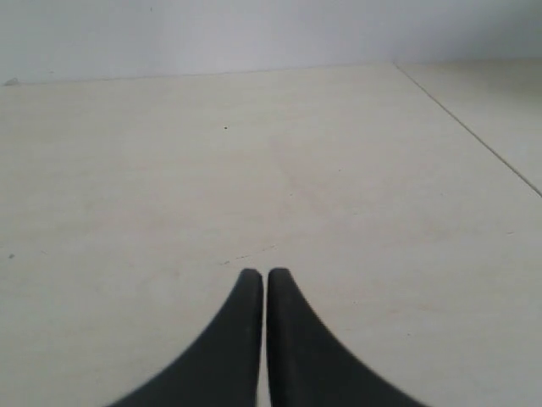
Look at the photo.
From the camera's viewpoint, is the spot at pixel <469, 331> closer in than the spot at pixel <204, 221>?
yes
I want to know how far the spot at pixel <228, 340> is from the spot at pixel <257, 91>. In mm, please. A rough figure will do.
about 559 millimetres
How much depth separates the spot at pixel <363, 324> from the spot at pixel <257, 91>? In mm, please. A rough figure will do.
about 317 millimetres
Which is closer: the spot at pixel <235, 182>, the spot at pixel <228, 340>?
the spot at pixel <228, 340>
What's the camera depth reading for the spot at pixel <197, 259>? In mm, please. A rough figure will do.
about 341 millimetres
